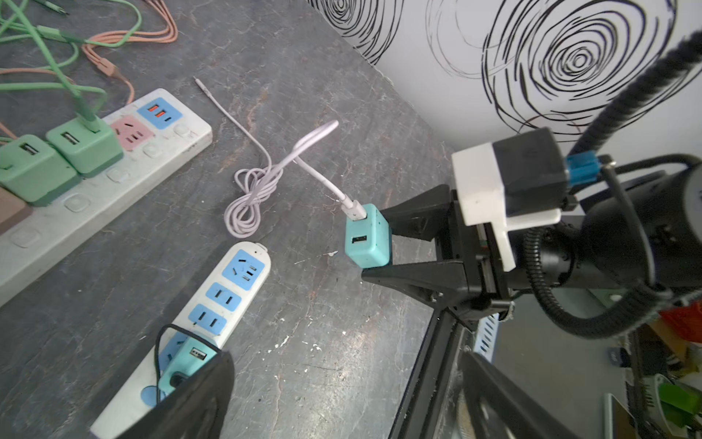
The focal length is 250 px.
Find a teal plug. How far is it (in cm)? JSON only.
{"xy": [369, 236], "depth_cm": 18.5}
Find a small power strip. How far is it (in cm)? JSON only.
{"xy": [215, 308], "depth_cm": 25.4}
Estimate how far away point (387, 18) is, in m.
0.556
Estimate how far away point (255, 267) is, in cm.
28.4
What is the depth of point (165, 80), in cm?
35.0
